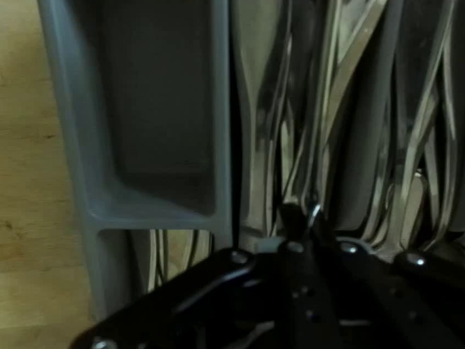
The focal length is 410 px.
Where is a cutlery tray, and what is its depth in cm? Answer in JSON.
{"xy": [222, 125], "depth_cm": 17.4}
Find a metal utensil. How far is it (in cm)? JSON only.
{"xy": [314, 130], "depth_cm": 17.8}
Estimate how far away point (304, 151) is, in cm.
18.4
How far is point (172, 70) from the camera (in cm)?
20.1
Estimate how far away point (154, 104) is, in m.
0.208
